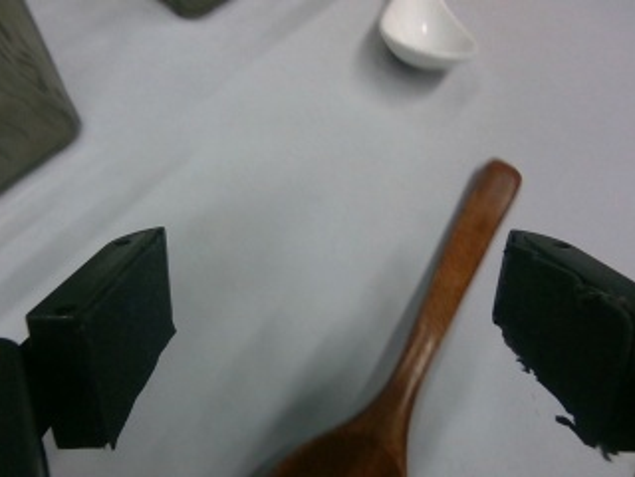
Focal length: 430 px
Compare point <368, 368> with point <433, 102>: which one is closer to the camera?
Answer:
Point <368, 368>
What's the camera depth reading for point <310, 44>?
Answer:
About 19.9 cm
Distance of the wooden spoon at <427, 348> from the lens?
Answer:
About 13.3 cm
